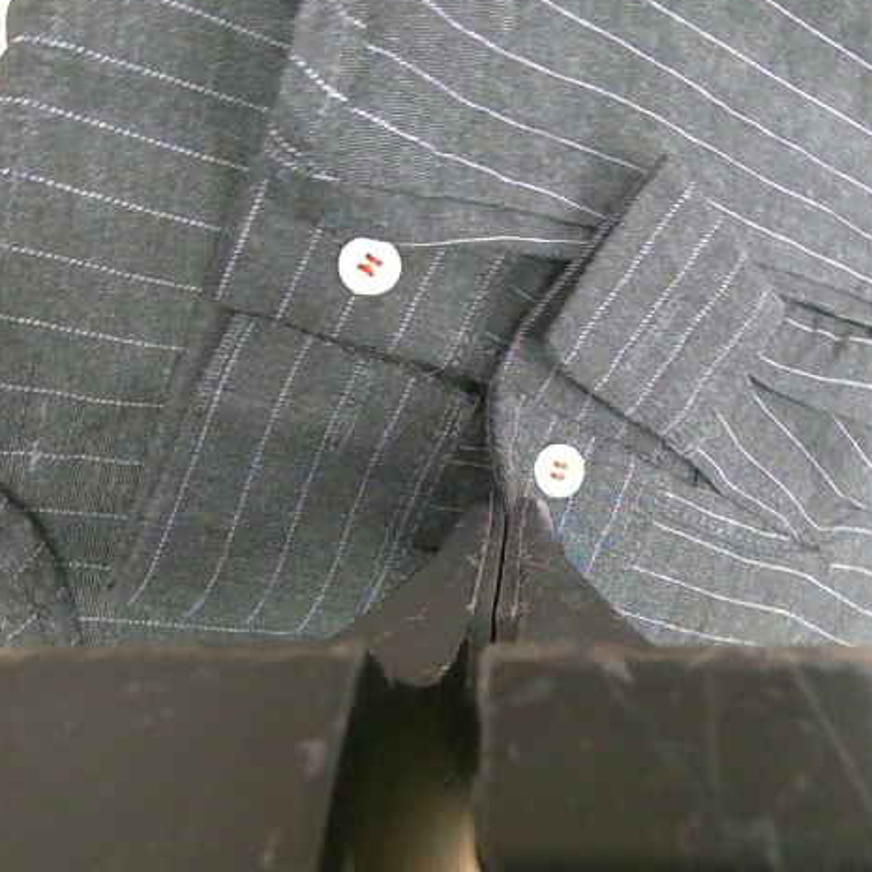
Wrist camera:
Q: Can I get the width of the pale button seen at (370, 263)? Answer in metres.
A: Looks like 0.012 m.
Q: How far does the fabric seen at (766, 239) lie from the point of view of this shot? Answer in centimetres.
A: The fabric seen at (766, 239) sits about 17.0 cm away.
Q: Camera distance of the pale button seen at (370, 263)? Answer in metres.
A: About 0.140 m.
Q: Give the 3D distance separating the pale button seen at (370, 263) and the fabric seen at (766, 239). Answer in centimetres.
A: Around 9.1 cm, point to point.
